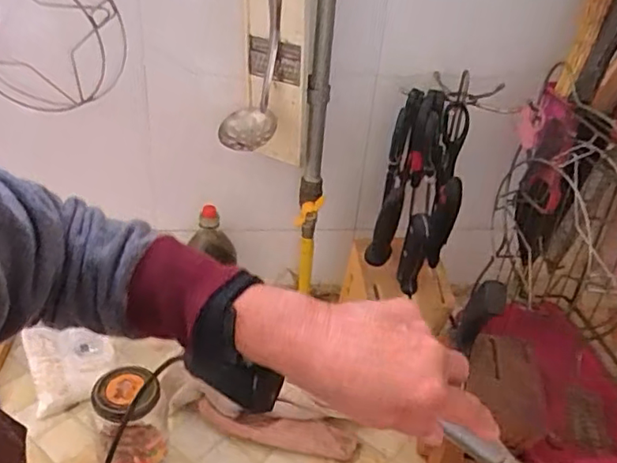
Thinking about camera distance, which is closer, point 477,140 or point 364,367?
point 364,367

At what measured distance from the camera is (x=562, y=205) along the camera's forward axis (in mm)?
674

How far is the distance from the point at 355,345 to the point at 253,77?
1.530 ft

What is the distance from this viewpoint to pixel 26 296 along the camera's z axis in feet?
1.133

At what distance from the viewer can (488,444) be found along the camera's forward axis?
1.318ft

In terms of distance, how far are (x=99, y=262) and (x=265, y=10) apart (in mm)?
407

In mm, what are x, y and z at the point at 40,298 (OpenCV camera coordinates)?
(-168, 42, 352)

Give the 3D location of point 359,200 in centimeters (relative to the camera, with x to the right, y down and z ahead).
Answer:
(7.2, -4.6, 86.4)

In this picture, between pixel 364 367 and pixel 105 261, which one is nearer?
pixel 364 367

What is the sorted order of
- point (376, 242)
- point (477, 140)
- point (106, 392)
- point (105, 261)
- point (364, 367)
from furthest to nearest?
point (477, 140), point (376, 242), point (106, 392), point (105, 261), point (364, 367)

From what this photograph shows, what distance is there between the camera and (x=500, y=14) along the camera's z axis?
109.3 centimetres

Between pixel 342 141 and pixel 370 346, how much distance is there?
0.516 metres

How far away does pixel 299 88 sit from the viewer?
0.698 metres

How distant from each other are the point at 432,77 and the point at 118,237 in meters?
0.526

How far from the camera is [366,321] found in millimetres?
363

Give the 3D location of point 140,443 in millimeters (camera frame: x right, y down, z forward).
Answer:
(-185, 233, 629)

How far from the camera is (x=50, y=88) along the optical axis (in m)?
0.684

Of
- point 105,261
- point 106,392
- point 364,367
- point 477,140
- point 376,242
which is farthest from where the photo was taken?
point 477,140

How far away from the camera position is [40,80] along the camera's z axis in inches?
26.77

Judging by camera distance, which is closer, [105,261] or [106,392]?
[105,261]

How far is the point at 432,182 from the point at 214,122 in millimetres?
304

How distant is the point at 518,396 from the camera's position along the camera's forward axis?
0.573 meters

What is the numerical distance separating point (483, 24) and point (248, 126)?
0.632 metres
